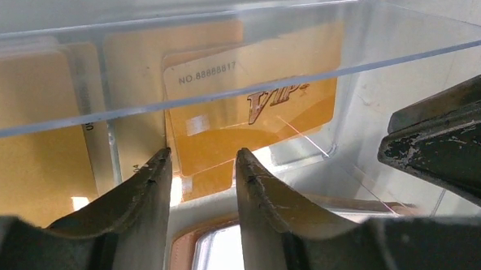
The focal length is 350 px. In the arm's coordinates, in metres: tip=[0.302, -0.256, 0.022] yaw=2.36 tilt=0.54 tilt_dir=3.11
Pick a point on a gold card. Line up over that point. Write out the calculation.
Gold card: pixel (250, 120)
Spot straight below the gripper: (198, 150)
Error right in the picture ≈ 0.025 m
Error up in the picture ≈ 0.009 m
Picture right, in the arm's axes = (cos(yaw), sin(yaw)) = (cos(2.36), sin(2.36)) = (-0.710, 0.704)
Picture up, in the arm's axes = (-sin(yaw), cos(yaw)) = (-0.704, -0.710)
Move = error right × picture right + error up × picture up = 0.025 × (-0.710, 0.704) + 0.009 × (-0.704, -0.710) = (-0.024, 0.011) m
New position = tip + move = (0.302, -0.256) + (-0.024, 0.011) = (0.278, -0.245) m
Distance to move = √((-0.024)² + 0.011²) = 0.026 m
Lined up before the move (within 0.02 m)? 0.026 ≥ 0.02, so no
